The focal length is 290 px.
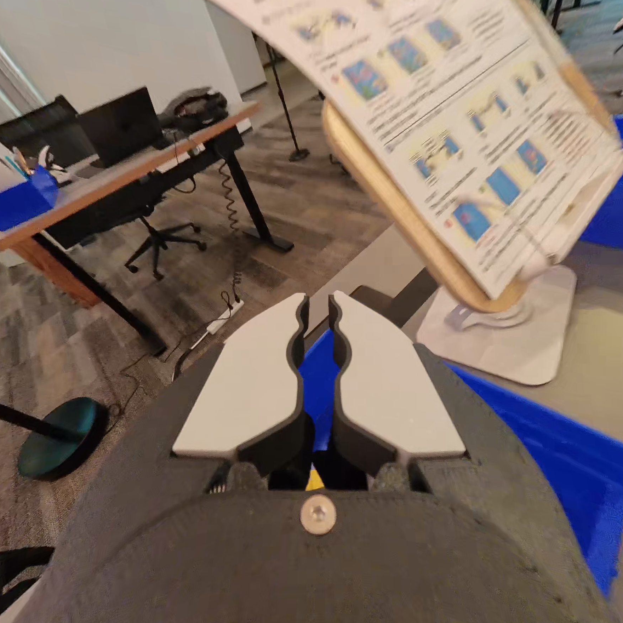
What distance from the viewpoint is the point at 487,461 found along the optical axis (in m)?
0.059

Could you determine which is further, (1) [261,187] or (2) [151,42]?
(2) [151,42]

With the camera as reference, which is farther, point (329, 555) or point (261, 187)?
point (261, 187)

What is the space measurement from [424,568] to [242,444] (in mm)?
40

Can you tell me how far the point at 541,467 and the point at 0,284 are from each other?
4458 mm

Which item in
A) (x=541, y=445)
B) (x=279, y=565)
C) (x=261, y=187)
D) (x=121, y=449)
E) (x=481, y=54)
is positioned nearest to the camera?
(x=279, y=565)

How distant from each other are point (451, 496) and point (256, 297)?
5.755ft

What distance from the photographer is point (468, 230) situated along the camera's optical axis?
0.771ft

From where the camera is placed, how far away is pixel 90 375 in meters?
1.695

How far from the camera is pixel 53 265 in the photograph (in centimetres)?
196.3

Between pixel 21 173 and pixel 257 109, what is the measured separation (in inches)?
38.45

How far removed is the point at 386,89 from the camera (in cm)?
23.5

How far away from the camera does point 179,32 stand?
11.267 feet

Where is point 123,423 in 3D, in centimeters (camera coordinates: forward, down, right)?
(139.3, 54.5, -91.0)

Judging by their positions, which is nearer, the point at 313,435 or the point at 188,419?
the point at 188,419

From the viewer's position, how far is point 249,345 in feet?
0.306

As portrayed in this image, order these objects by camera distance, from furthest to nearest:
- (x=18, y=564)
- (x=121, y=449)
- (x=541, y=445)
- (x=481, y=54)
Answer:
1. (x=18, y=564)
2. (x=481, y=54)
3. (x=541, y=445)
4. (x=121, y=449)

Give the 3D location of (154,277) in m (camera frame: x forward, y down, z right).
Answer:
(2.277, -0.262, -1.230)

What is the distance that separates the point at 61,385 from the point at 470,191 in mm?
2240

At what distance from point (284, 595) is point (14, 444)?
7.234 feet

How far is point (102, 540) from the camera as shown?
1.92 inches

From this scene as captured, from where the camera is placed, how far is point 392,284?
51.3 cm

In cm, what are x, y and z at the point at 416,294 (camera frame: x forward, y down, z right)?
(48.2, -2.9, 17.9)
